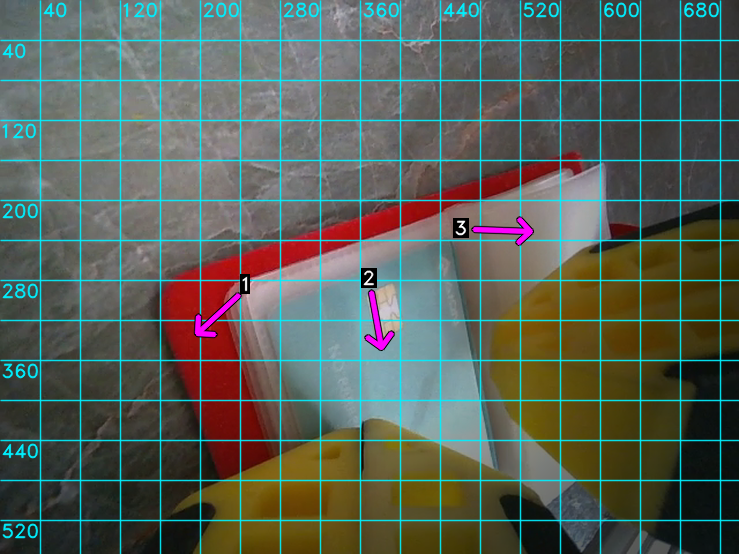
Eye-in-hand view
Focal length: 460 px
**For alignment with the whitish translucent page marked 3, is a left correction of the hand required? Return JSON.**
{"value": false}

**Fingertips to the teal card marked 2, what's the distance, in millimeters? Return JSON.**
{"value_mm": 21}

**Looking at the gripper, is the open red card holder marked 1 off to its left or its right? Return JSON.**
{"value": "left"}

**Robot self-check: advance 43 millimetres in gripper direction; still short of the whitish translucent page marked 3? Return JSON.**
{"value": true}

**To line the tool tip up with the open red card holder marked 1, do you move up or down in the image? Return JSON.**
{"value": "up"}

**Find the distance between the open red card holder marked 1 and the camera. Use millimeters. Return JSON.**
{"value_mm": 79}

